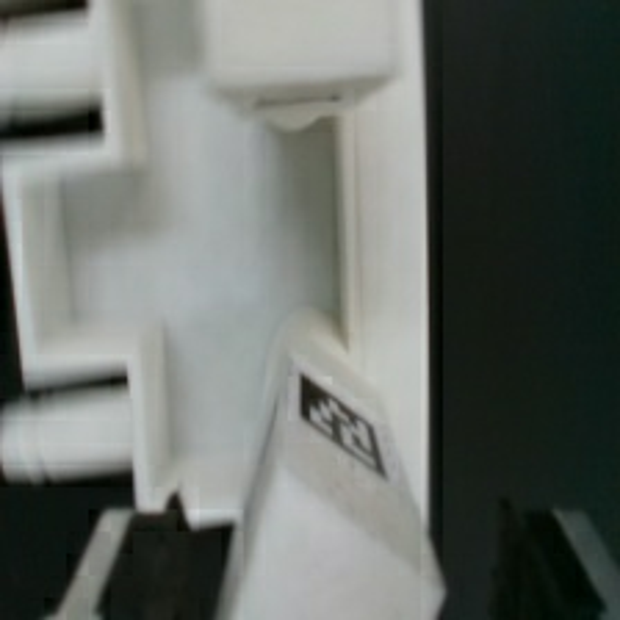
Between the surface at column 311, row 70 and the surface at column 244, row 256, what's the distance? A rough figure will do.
94 mm

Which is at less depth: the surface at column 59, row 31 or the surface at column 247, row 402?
The surface at column 59, row 31

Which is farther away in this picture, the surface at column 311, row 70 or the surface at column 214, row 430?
The surface at column 214, row 430

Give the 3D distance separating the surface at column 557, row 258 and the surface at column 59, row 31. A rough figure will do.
176 mm

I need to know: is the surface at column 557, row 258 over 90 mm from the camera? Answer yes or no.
Yes

